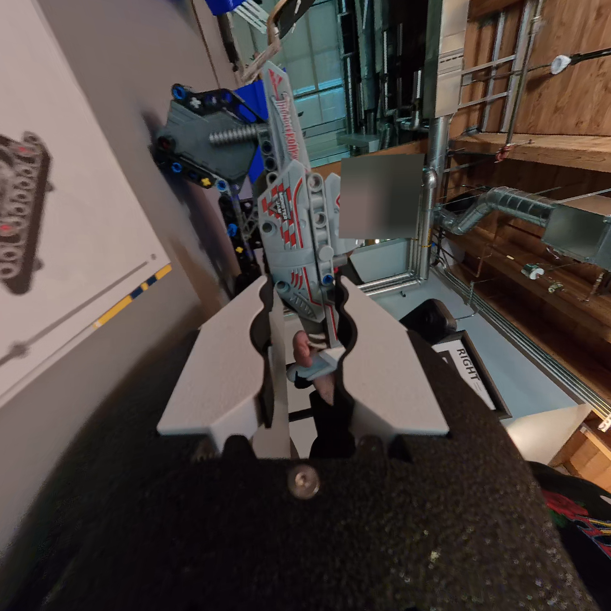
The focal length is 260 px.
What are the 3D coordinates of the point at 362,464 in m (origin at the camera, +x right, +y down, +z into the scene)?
(0.012, 0.033, 0.053)

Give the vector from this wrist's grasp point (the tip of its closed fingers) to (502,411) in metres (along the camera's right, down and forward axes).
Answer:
(0.499, 0.283, 0.498)

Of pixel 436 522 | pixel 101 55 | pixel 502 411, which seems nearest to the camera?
pixel 436 522

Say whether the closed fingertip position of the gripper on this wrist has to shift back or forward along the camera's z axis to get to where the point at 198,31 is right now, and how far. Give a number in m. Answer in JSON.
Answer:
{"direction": "forward", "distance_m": 0.179}

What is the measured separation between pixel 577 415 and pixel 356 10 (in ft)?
22.33

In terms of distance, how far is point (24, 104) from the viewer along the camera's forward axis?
0.240 feet

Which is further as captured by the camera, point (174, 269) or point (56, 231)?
point (174, 269)

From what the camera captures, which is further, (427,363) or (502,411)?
(502,411)

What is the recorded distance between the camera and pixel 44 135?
77mm

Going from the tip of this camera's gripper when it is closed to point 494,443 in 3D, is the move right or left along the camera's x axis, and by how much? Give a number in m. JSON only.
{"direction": "right", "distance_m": 0.044}

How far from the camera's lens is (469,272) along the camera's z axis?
398.0 centimetres

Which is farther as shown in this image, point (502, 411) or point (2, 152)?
point (502, 411)

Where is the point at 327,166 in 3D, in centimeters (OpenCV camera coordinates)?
(35.4, -221.5, 409.8)

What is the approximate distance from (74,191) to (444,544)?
0.13 m

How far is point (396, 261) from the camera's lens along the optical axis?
4.27 metres

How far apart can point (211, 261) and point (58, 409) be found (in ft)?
0.45

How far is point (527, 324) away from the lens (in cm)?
312.7

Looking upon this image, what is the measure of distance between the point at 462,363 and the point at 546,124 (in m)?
3.37

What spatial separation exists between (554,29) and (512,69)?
43.7 cm

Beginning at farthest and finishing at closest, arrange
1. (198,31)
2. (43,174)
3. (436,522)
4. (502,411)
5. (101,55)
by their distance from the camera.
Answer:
1. (502,411)
2. (198,31)
3. (101,55)
4. (43,174)
5. (436,522)

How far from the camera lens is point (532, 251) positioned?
3.08 meters

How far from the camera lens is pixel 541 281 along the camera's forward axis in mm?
2615

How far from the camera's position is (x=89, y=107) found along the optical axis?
0.324 ft

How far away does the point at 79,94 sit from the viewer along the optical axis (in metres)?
0.10

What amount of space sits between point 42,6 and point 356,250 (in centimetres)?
420.5

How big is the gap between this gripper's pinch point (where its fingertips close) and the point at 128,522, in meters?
0.12

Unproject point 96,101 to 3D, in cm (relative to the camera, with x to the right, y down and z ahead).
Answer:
(-8.5, -8.3, 10.4)
